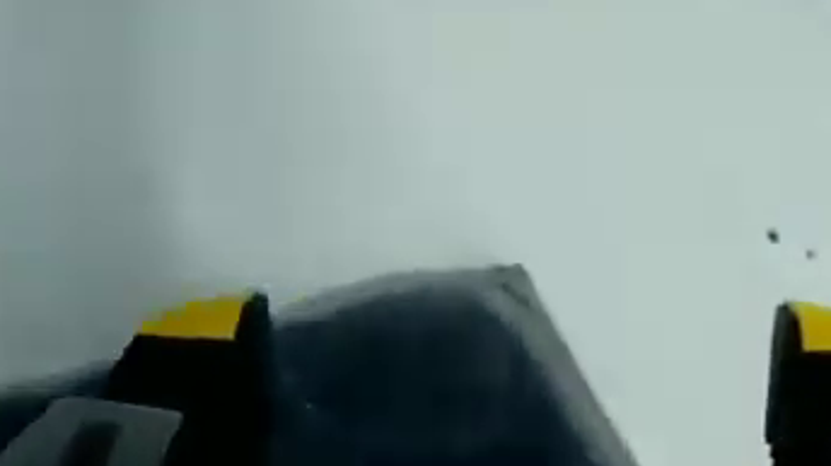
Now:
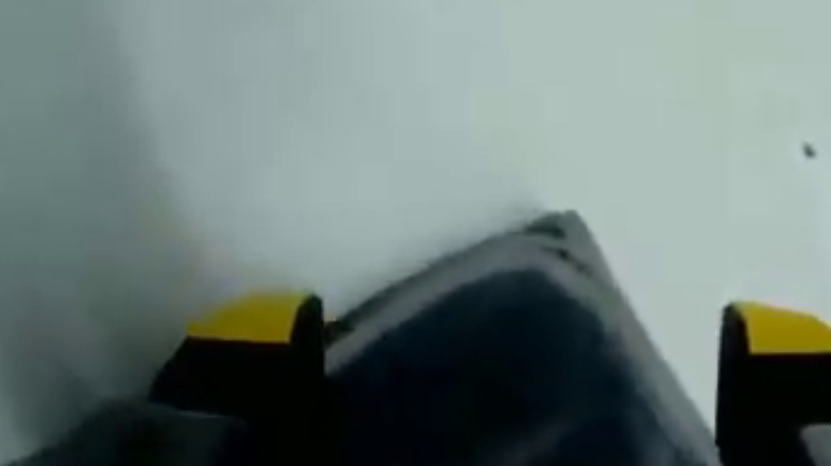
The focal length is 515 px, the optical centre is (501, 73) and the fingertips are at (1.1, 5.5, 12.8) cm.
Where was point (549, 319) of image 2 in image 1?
[482, 335]
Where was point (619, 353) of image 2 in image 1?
[545, 378]
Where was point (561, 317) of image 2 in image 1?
[493, 335]
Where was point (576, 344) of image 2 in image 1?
[505, 362]
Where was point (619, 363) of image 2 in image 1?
[545, 386]
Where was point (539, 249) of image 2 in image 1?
[482, 279]
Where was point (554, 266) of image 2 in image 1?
[493, 293]
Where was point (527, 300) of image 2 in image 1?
[464, 314]
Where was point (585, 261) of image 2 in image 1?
[524, 296]
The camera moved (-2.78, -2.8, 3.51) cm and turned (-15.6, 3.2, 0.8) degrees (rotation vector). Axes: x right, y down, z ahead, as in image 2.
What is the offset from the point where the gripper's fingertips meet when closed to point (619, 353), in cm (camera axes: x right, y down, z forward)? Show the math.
Match in image 1: (545, 378)
Lens distortion: significant, but it mostly cancels in the depth
Without the rotation = (545, 378) rotated by (15.6, -3.2, -0.8) degrees = (516, 210)
Disparity in y = 210 - 353 = -143 px
Pixels from centre = 210 - 73 = 137 px
Depth = (focal length × move down - pixels from centre × move ahead) / disparity = (515 × (-2.8) - 137 × 3.51) / (-143) = (-1442 - 480.87) / (-143) = -1922.87 / (-143) = 13.4 cm
Right of the camera ≈ 3.5 cm
Down from the camera ≈ 8.3 cm
Offset = (right, down, depth) - fingertips = (3.5, 8.3, 13.4) - (1.1, 5.5, 12.8) = (2.4, 2.8, 0.6) cm
If I closed now, would that point be between the fingertips? no
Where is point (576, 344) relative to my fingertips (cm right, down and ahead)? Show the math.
Match in image 1: (505, 362)
Lens distortion: significant, but it mostly cancels in the depth
Without the rotation = (505, 362) rotated by (15.6, -3.2, -0.8) degrees = (480, 199)
Disparity in y = 199 - 344 = -145 px
Pixels from centre = 199 - 73 = 126 px
Depth = (focal length × move down - pixels from centre × move ahead) / disparity = (515 × (-2.8) - 126 × 3.51) / (-145) = (-1442 - 442.26) / (-145) = -1884.26 / (-145) = 13.0 cm
Right of the camera ≈ 2.1 cm
Down from the camera ≈ 7.7 cm
Offset = (right, down, depth) - fingertips = (2.1, 7.7, 13.0) - (1.1, 5.5, 12.8) = (1.0, 2.2, 0.2) cm
If I closed now, would that point be between the fingertips? no
